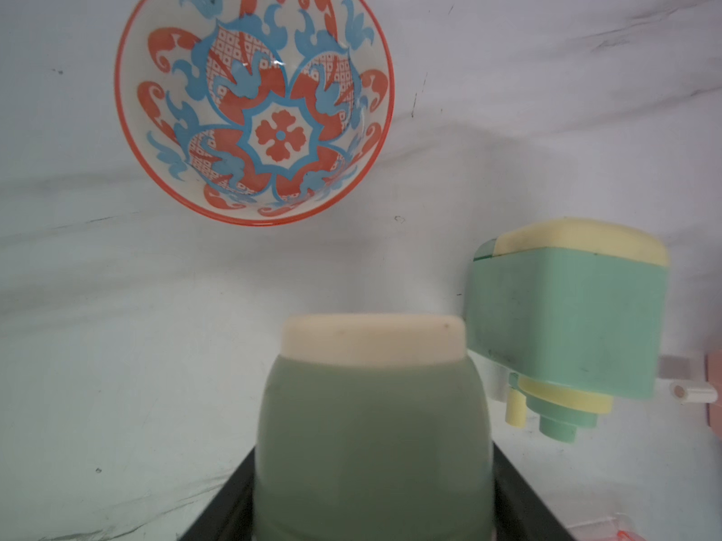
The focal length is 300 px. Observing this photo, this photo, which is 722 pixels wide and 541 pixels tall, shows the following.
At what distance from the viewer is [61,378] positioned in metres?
0.171

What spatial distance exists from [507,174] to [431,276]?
8.3 centimetres

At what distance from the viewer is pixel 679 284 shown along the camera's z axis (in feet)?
0.673

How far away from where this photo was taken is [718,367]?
0.190 m

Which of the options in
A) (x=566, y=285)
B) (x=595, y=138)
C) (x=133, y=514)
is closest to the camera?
(x=566, y=285)

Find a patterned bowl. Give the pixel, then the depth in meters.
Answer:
(256,107), 0.178 meters

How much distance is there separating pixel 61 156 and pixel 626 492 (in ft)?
1.303

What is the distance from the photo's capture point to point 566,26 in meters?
0.212

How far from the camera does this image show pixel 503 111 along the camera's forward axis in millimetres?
204

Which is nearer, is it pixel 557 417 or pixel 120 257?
pixel 557 417

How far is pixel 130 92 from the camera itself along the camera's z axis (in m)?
0.132

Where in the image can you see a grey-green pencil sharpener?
[372,408]

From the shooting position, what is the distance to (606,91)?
211mm

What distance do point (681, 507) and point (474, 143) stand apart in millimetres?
260

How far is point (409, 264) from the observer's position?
0.627ft

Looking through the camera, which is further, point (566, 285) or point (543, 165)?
point (543, 165)

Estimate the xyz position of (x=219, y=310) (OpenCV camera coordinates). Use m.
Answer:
(-0.083, 0.023, 0.180)

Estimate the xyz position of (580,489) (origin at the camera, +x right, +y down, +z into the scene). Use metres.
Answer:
(0.138, 0.130, 0.190)

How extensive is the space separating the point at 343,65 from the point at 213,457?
0.707ft
